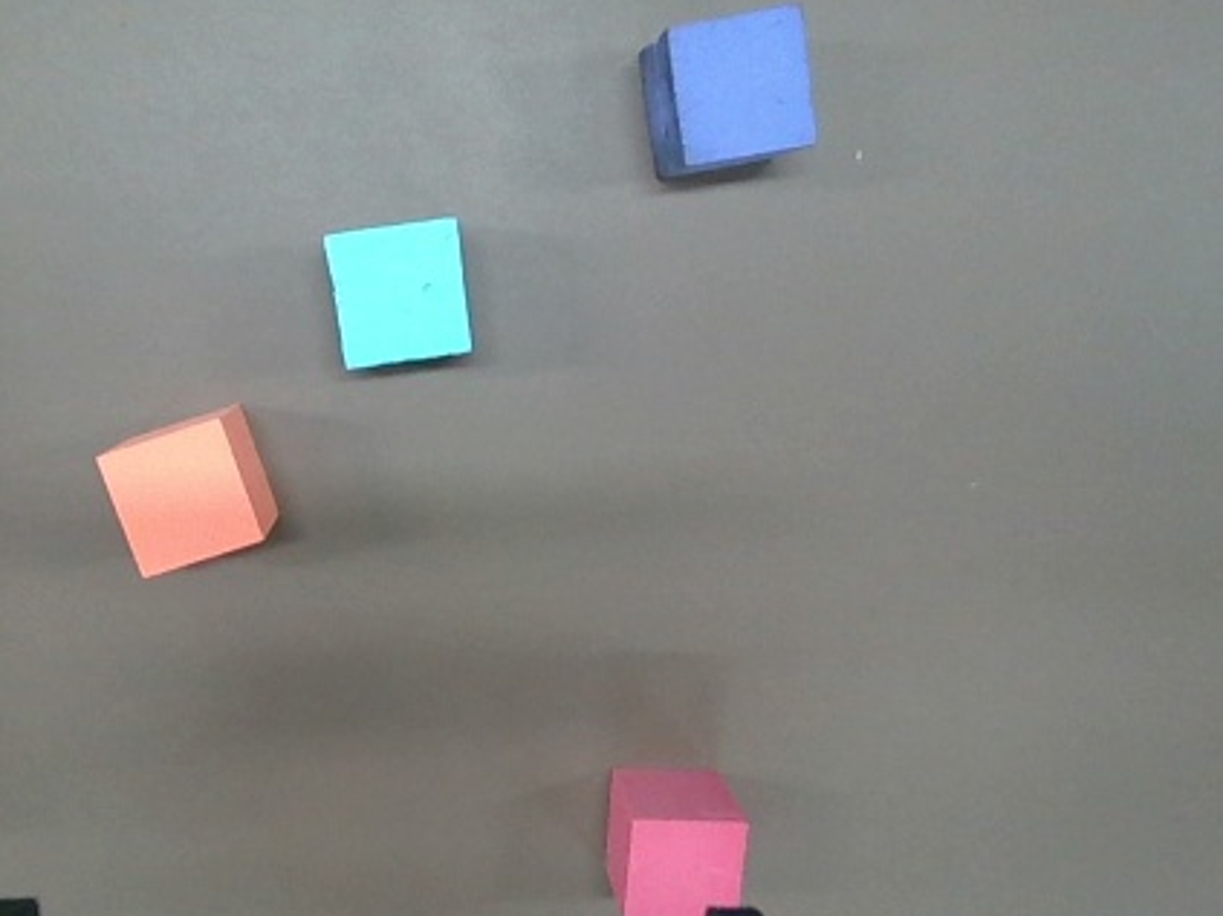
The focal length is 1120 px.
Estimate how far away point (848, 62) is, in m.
0.533
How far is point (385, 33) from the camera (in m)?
0.526
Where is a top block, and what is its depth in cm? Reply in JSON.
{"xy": [724, 76], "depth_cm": 47.6}
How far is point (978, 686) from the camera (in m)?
0.602
